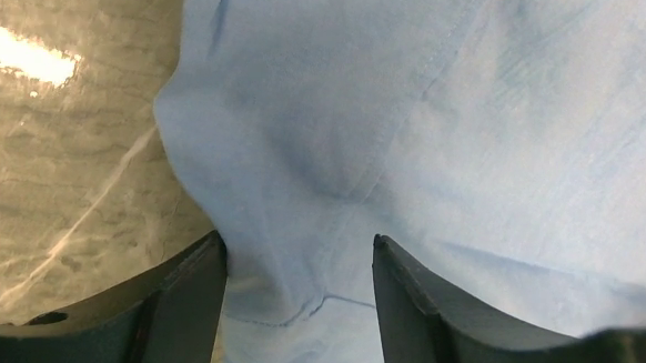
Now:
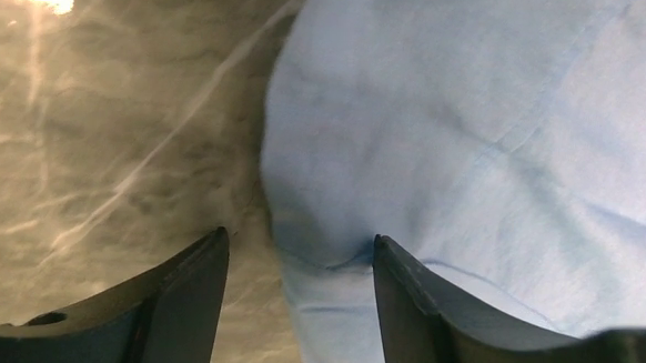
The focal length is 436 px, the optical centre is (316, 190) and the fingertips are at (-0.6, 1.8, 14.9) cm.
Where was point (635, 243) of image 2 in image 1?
[490, 273]
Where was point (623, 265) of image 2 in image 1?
[486, 291]
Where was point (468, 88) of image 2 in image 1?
[315, 158]
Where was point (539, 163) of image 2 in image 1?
[386, 211]
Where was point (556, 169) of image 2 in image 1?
[402, 214]
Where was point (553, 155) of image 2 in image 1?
[396, 204]
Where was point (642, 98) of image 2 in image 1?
[466, 155]
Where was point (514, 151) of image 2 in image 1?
[363, 202]
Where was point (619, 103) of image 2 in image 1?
[449, 161]
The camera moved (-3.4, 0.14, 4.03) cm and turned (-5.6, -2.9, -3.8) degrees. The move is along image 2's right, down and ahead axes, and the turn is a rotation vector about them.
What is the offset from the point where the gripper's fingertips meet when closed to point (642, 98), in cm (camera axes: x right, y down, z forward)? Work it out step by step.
In image 1: (466, 155)
Lens distortion: small
Without the rotation = (466, 155) rotated by (5.6, 2.9, 3.8) degrees = (497, 122)
Disparity in x = 497 - 642 = -145 px
Pixels from centre = 497 - 316 = 181 px
Depth = (focal length * move right - pixels from centre * move ahead) / disparity = (436 * (-3.4) - 181 * 4.03) / (-145) = (-1482.4 - 729.43) / (-145) = -2211.83 / (-145) = 15.3 cm
Right of the camera: about 11.6 cm
Down from the camera: about -3.3 cm
From the fingertips = (right, down, depth) - fingertips = (11.6, -3.3, 15.3) - (-0.6, 1.8, 14.9) = (12.2, -5.1, 0.4) cm
Between the fingers? no
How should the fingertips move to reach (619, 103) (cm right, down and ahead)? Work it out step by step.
In image 1: (449, 161)
Lens distortion: small
Without the rotation = (449, 161) rotated by (5.6, 2.9, 3.8) degrees = (478, 127)
Disparity in x = 478 - 619 = -141 px
Pixels from centre = 478 - 316 = 162 px
Depth = (focal length * move right - pixels from centre * move ahead) / disparity = (436 * (-3.4) - 162 * 4.03) / (-141) = (-1482.4 - 652.86) / (-141) = -2135.26 / (-141) = 15.1 cm
Right of the camera = (x - centre x) * depth / focal length = (619 - 316) * 15.1 / 436 = 10.5 cm
Down from the camera = (y - centre y) * depth / focal length = (103 - 190) * 15.1 / 436 = -3.0 cm
From the fingertips = (right, down, depth) - fingertips = (10.5, -3.0, 15.1) - (-0.6, 1.8, 14.9) = (11.1, -4.8, 0.2) cm
Between the fingers? no
